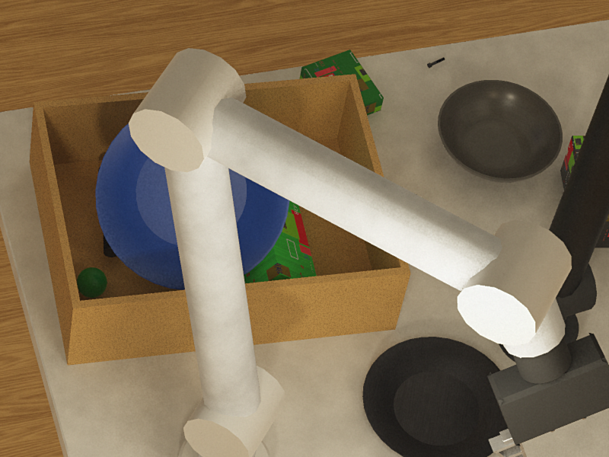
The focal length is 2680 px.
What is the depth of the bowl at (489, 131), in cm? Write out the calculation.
True size: about 15.7 cm
Edges: (438, 131), (562, 131)
Size in pixels = 562 - 438 = 124 px
Depth = focal length * true size / size in pixels = 2680 * 15.7 / 124 = 339.3 cm
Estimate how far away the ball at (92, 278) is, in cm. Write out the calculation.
True size: about 3.5 cm
Edges: (92, 267), (92, 297)
Size in pixels = 297 - 267 = 30 px
Depth = focal length * true size / size in pixels = 2680 * 3.5 / 30 = 312.7 cm
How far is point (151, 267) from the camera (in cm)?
315.7
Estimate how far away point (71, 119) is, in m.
3.25
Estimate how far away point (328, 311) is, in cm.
317.6
